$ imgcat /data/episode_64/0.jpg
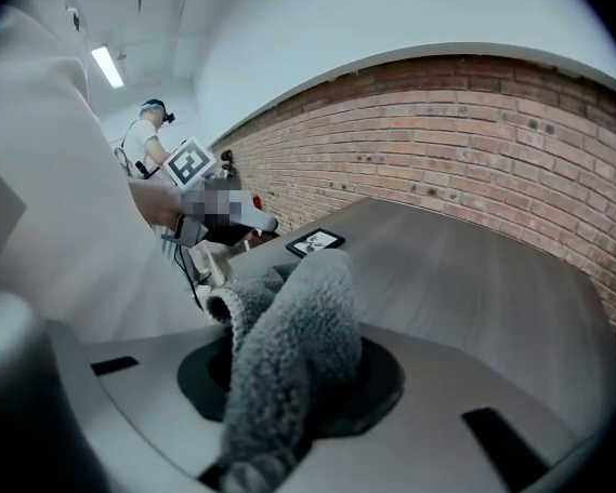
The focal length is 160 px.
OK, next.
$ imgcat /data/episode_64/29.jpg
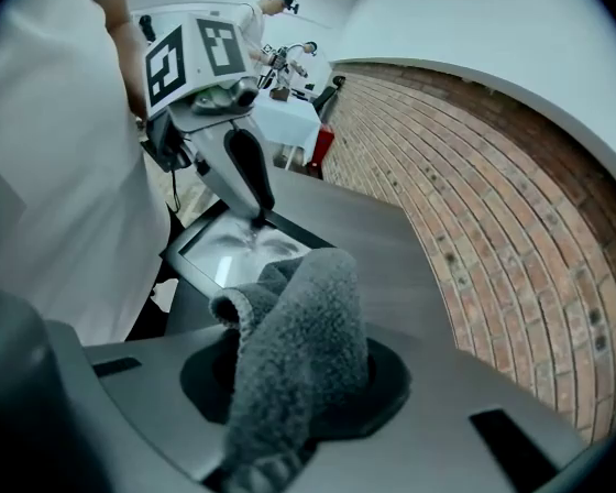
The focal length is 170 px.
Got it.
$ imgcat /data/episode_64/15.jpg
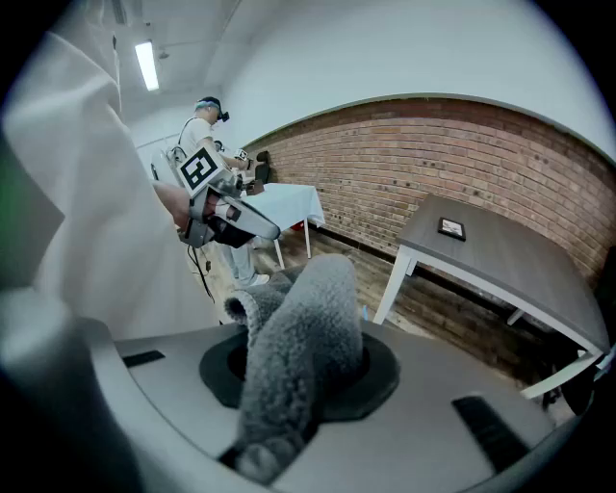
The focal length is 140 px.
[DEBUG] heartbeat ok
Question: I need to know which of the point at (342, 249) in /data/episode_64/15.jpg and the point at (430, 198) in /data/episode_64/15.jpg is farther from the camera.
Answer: the point at (342, 249) in /data/episode_64/15.jpg

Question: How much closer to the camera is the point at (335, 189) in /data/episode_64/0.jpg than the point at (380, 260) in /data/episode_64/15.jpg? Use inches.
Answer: 16.0 inches

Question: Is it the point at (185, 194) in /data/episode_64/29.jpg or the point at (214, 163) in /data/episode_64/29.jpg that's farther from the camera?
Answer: the point at (185, 194) in /data/episode_64/29.jpg

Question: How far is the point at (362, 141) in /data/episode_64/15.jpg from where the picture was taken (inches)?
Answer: roughly 43.3 inches

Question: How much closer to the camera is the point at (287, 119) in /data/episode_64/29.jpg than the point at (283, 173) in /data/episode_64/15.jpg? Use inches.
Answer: 41.3 inches

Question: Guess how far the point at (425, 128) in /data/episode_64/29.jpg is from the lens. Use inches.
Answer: roughly 25.8 inches

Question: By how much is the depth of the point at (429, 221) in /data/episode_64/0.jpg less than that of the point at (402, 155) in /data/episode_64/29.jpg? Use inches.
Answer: 8.2 inches

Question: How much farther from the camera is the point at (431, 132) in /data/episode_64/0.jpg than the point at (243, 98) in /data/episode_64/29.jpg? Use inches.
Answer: 16.1 inches

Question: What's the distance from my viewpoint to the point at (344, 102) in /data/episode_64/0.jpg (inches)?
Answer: roughly 29.0 inches

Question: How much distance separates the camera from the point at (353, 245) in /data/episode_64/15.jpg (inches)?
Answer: roughly 68.7 inches

